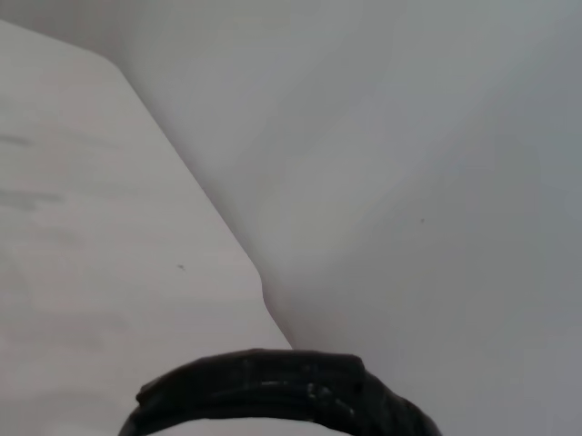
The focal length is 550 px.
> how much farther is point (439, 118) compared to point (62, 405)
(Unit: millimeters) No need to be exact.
134mm
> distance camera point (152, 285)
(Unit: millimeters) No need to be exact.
436mm
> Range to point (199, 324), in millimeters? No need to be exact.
434mm
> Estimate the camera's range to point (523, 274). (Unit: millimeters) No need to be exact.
394mm
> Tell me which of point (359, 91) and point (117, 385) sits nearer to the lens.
point (117, 385)
